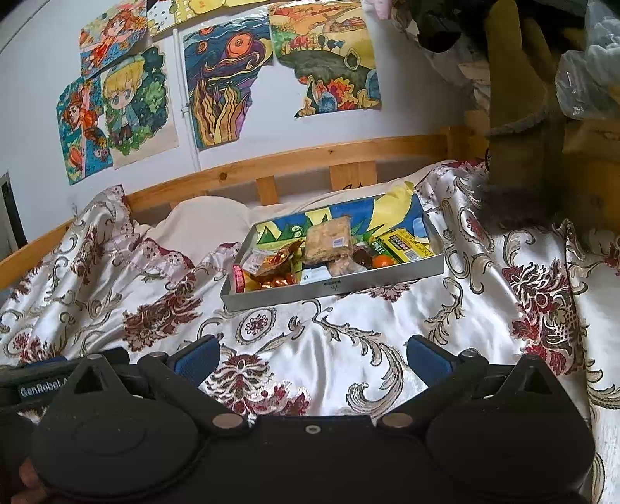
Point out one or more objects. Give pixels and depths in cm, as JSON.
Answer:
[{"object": "yellow box", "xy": [403, 245], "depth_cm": 45.7}, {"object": "crumbly bar", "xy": [327, 240], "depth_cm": 44.7}]

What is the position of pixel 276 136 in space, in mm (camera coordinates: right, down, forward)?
(-102, -358, 727)

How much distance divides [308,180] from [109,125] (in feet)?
2.255

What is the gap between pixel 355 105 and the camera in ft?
2.258

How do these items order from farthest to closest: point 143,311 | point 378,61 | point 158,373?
point 378,61 > point 143,311 > point 158,373

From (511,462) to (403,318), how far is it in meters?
0.307

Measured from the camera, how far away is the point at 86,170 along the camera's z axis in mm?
733

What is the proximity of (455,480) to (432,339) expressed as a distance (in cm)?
28.5

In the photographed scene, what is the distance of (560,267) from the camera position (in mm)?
256

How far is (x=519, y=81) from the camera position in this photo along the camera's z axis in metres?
0.255

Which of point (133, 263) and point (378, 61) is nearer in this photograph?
point (133, 263)

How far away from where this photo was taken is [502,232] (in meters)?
0.371

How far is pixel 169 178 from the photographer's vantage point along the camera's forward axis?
76.7 cm

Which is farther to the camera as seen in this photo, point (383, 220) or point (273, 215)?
point (273, 215)

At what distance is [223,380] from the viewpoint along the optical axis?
1.001 feet

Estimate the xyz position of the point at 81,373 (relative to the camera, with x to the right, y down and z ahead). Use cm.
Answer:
(-7.0, 3.2, 6.2)

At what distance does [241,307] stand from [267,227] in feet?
0.806

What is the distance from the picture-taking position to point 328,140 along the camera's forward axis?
2.401ft
